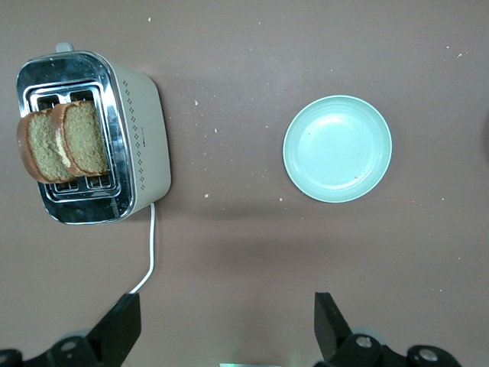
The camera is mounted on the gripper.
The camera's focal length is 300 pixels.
The lateral offset of the toaster near <69, 76> from the gripper fingertips is 236 mm left.
In the photo, the bread slice near <77, 133> is found to the left of the gripper.
The gripper's vertical error to the bread slice near <77, 133>, expressed in its own frame, is 113 mm up.
